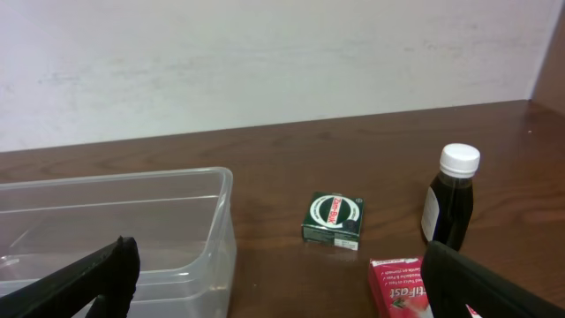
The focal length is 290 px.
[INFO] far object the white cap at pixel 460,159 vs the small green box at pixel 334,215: the small green box
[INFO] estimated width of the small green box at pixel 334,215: 60 mm
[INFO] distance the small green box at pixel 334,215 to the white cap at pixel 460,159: 137 mm
